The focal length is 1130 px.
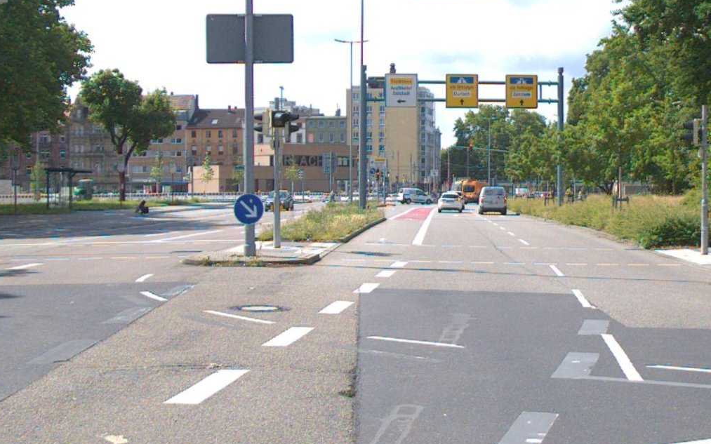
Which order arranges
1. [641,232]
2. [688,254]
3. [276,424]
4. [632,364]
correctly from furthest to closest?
[641,232]
[688,254]
[632,364]
[276,424]

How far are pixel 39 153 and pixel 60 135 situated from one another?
5.71 feet

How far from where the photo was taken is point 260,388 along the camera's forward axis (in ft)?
28.6

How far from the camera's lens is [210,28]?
2328cm

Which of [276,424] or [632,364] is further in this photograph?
[632,364]

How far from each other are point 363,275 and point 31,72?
119 feet

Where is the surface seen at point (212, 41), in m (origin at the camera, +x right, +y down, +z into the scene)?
(-2.88, -3.50, 23.24)

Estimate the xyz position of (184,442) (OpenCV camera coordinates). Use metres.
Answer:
(-1.01, 1.25, 6.95)

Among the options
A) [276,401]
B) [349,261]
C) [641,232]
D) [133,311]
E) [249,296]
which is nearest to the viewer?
[276,401]

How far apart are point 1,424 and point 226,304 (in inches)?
282

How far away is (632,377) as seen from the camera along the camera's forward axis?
353 inches

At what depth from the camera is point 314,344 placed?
1095 cm

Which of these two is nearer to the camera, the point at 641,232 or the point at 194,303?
the point at 194,303

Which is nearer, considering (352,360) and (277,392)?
(277,392)

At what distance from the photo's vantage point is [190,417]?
7.60 metres

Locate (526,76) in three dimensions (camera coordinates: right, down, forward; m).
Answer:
(9.28, -7.53, 60.83)

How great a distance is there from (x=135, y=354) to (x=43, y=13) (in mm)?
48343

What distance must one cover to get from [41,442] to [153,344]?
396 cm

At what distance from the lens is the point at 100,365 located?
9.77 m

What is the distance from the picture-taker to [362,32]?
55.7 m

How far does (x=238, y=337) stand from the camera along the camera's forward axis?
37.5ft

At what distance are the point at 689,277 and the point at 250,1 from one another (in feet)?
33.2

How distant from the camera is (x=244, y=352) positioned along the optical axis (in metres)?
10.4
